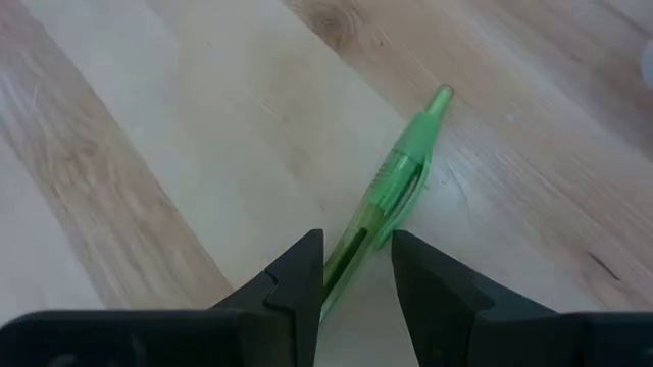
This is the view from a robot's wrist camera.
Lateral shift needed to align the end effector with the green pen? Right 0.9 cm.
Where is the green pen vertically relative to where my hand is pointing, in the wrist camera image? Up 1.2 cm.
